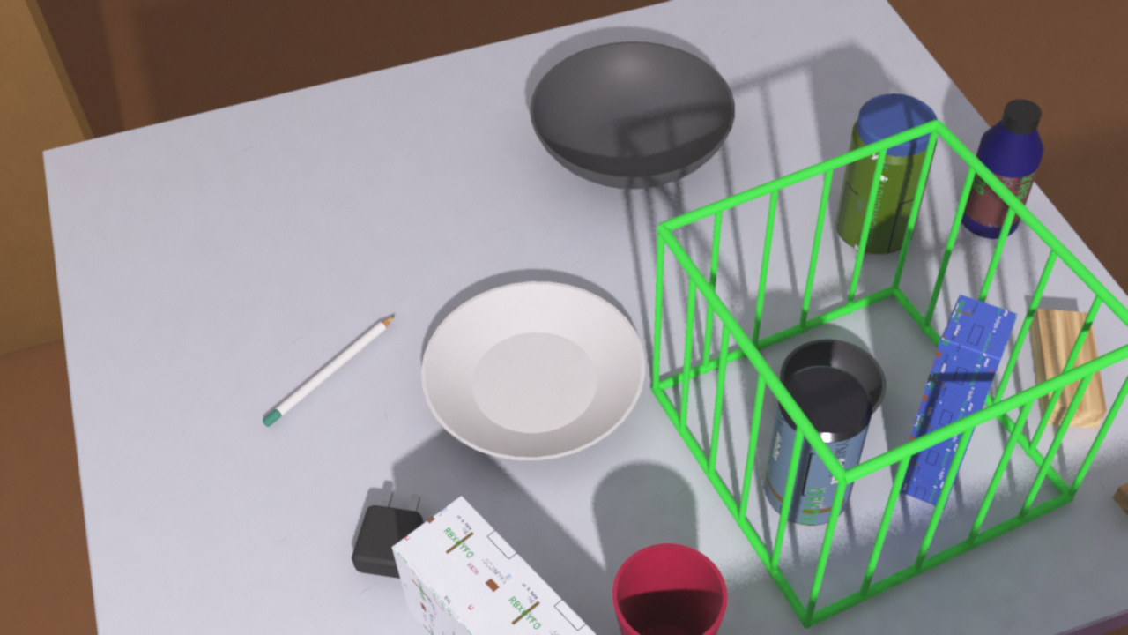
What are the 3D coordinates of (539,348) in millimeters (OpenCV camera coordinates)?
(-21, 27, 1099)

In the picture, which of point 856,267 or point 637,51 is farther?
point 637,51

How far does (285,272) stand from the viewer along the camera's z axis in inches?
46.04

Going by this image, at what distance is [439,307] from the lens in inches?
44.77

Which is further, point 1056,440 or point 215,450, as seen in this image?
point 215,450

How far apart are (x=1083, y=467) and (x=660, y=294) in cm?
33.8

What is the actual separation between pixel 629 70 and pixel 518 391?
388mm

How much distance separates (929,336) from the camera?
3.582 feet

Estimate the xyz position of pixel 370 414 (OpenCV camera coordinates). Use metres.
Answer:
(-0.160, 0.080, 1.067)

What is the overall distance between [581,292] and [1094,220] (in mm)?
1528

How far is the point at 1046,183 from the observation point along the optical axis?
2.38m

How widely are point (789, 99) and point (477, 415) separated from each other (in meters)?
0.48

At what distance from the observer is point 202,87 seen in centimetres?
262.1

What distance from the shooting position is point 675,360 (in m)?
1.09

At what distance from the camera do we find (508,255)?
46.20 inches

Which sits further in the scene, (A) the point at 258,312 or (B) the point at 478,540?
(A) the point at 258,312

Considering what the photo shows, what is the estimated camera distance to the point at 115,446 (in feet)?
3.46
